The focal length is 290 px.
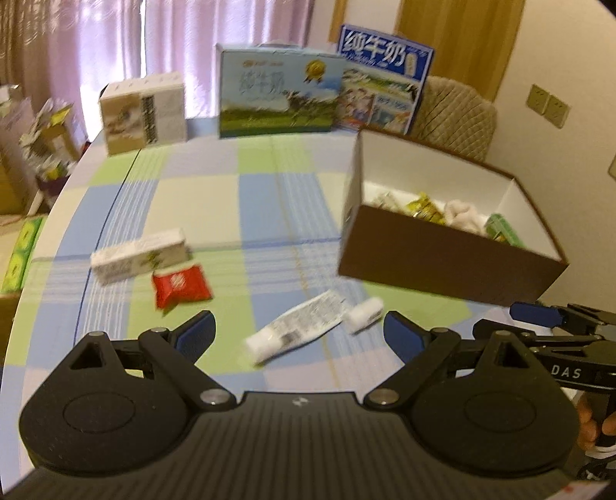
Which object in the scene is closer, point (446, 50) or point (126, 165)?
point (126, 165)

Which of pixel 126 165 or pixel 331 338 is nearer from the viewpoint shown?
pixel 331 338

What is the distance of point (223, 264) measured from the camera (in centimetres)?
36.3

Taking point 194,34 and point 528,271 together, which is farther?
point 194,34

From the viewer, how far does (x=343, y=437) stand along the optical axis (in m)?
0.048

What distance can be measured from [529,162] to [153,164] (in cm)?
110.7

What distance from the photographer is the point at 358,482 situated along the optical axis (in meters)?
0.036

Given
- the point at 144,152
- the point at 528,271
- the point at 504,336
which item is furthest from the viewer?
the point at 144,152

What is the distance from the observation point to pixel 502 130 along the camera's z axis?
32.08 inches

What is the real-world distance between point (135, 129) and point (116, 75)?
3.479 ft

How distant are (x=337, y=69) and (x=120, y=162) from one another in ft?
1.665

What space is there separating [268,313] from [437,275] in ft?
0.720

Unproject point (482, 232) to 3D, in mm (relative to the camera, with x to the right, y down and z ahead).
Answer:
(315, -22, 428)

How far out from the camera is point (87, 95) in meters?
1.063

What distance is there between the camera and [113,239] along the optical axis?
14.08 inches

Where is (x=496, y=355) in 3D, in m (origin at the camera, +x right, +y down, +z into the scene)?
(0.061, 0.034, 0.070)

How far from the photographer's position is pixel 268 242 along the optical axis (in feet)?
1.314

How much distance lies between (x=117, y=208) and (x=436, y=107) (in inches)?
34.10

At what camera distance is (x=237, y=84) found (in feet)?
1.666

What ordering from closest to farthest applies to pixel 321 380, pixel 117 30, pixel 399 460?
pixel 399 460 → pixel 321 380 → pixel 117 30

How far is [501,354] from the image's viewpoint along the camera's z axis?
7.5 cm

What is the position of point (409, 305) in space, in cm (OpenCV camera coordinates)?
(14.4, 7.9, 35.5)

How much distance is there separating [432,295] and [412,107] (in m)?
0.490
